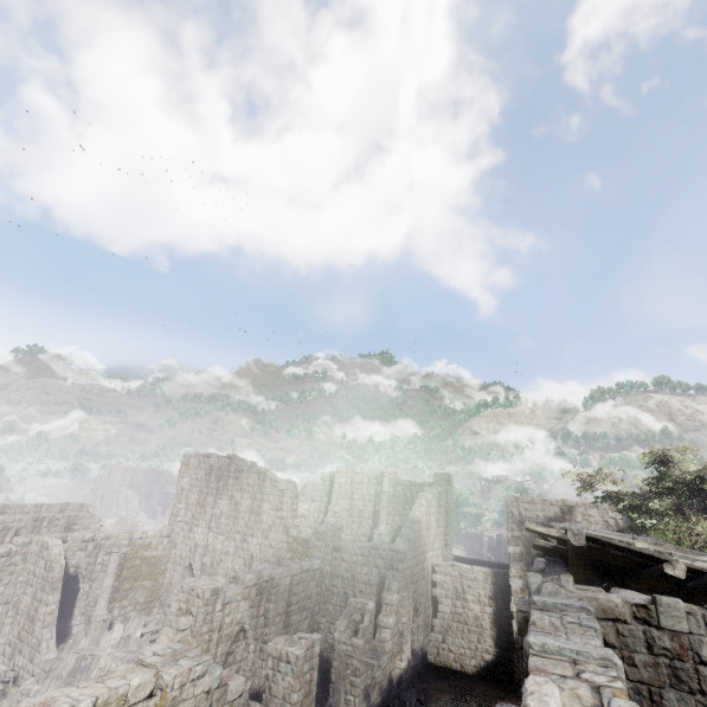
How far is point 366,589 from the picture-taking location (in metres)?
22.3

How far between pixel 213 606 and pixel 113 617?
16.3m

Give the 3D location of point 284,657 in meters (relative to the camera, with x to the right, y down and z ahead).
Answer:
(-2.34, 10.47, 12.91)

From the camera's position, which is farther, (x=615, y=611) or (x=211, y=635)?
(x=211, y=635)

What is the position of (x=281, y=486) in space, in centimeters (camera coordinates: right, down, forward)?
(-524, 987, 2736)

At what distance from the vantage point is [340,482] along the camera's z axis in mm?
34255

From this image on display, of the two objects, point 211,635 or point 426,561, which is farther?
point 426,561

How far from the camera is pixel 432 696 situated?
794 inches

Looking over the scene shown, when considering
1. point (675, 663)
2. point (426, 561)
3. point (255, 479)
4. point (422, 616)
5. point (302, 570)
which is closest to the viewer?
point (675, 663)

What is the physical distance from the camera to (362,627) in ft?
54.4

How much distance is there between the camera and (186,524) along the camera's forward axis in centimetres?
3044

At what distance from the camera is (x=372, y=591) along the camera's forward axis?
72.4 ft

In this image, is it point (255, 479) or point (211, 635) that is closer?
point (211, 635)

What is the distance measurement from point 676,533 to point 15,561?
106ft

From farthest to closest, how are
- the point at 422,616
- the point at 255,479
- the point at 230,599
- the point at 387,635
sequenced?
the point at 255,479 > the point at 422,616 > the point at 387,635 > the point at 230,599

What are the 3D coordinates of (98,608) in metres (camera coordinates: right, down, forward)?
(-16.61, 16.85, 24.65)

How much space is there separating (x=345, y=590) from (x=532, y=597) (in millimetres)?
20054

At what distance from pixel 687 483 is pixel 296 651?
18.0 metres

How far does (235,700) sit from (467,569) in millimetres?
18650

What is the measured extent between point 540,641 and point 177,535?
3302 centimetres

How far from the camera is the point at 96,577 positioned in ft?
82.2

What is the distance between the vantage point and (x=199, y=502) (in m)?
30.5

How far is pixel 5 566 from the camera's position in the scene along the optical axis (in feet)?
69.1
